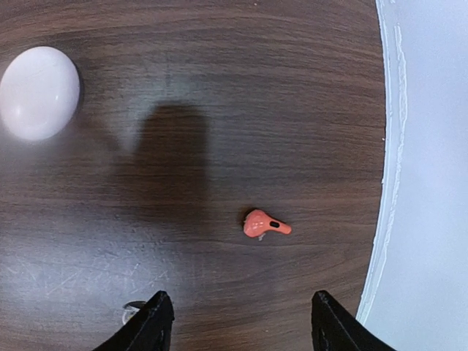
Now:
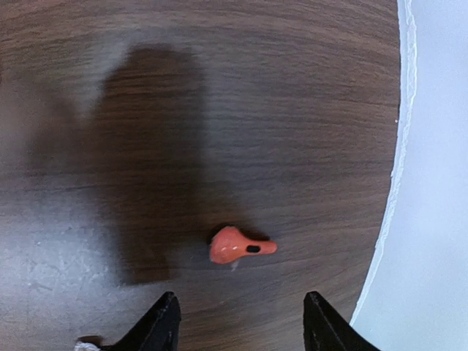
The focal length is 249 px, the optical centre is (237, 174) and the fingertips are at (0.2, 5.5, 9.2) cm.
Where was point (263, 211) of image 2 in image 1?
[282, 201]
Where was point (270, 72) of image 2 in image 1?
[286, 105]
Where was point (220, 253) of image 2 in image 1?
[251, 227]
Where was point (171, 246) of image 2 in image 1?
[216, 223]
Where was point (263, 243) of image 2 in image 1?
[282, 224]
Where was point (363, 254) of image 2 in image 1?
[362, 247]
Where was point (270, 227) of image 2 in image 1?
[287, 214]
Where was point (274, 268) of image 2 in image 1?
[290, 248]
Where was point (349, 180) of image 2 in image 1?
[346, 184]
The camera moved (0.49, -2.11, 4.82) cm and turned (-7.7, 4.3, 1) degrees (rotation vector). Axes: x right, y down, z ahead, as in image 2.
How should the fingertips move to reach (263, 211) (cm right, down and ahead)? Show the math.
In image 1: (282, 201)
Lens distortion: small
With the camera's turn undone = (282, 201) rotated by (7.7, -4.3, -1) degrees = (263, 167)
Disparity in y = 167 - 211 = -44 px
Pixels from centre = 167 - 174 = -7 px
Depth = (focal length * move down - pixels from centre * move ahead) / disparity = (249 * (-2.11) - (-7) * 4.82) / (-44) = (-525.39 - (-33.74)) / (-44) = -491.65 / (-44) = 11.2 cm
Right of the camera = (x - centre x) * depth / focal length = (263 - 237) * 11.2 / 249 = 1.2 cm
Down from the camera = (y - centre y) * depth / focal length = (211 - 174) * 11.2 / 249 = 1.7 cm
Offset = (right, down, depth) - fingertips = (1.2, 1.7, 11.2) - (0.2, 5.5, 9.2) = (1.0, -3.8, 2.0) cm
Would the fingertips close on that exact spot? no
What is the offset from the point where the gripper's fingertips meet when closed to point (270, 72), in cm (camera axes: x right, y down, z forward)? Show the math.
In image 1: (286, 105)
Lens distortion: small
With the camera's turn undone = (286, 105) rotated by (7.7, -4.3, -1) degrees = (267, 68)
Disparity in y = 68 - 72 = -4 px, too small to triangulate
Estimated depth: about 9.6 cm
Right of the camera: about 1.4 cm
Down from the camera: about -4.2 cm
Offset = (right, down, depth) - fingertips = (1.4, -4.2, 9.6) - (0.2, 5.5, 9.2) = (1.2, -9.7, 0.4) cm
Would the fingertips close on that exact spot? no
